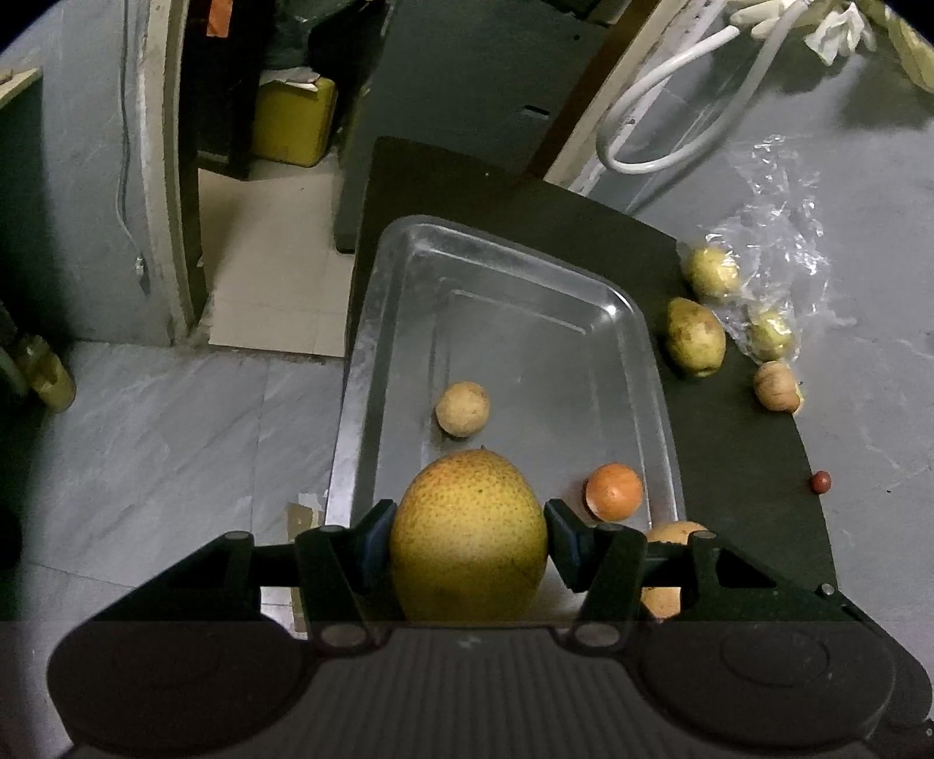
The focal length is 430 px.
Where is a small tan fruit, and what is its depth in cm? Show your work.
Position in the image: (461, 410)
Edges: (446, 434), (480, 385)
Size in pixels = √((480 − 446)² + (434 − 385)²) = 60 px
Real size ≈ 2.9 cm
Depth = focal length × real size / size in pixels = 430 × 2.9 / 60 = 20.8 cm
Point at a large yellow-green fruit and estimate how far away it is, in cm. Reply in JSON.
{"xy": [467, 538], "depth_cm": 12.2}
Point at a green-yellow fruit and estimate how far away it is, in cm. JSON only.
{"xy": [694, 335], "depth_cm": 30.4}
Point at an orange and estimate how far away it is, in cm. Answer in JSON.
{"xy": [614, 493], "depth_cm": 21.9}
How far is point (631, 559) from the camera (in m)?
0.087
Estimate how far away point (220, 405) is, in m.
0.918
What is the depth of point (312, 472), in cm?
93.6
